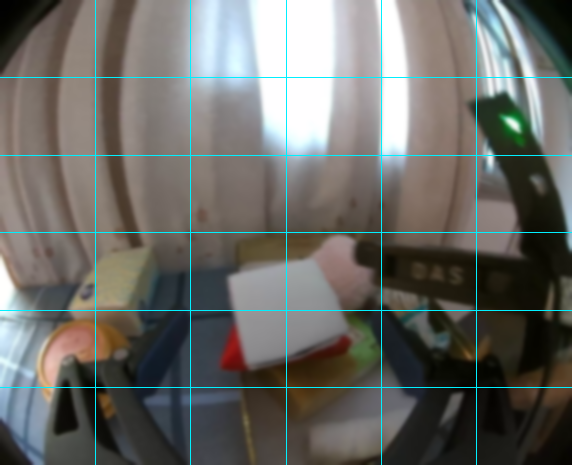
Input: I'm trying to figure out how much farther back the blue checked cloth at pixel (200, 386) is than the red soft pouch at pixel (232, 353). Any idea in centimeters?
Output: ~4.0 cm
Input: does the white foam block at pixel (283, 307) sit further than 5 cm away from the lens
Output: yes
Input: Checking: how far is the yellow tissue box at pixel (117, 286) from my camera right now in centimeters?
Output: ~19.1 cm
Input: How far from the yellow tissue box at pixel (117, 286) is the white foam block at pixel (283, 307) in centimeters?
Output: ~19.9 cm
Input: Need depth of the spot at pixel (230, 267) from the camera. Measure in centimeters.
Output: ~33.5 cm
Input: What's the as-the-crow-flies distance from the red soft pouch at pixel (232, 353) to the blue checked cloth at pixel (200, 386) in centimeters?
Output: ~8.6 cm
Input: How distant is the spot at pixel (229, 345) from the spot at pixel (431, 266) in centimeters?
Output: ~12.2 cm
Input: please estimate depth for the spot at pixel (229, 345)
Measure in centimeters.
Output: ~12.8 cm
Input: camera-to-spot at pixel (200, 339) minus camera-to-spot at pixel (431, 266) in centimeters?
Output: ~13.3 cm
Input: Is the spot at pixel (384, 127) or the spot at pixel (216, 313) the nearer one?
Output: the spot at pixel (216, 313)
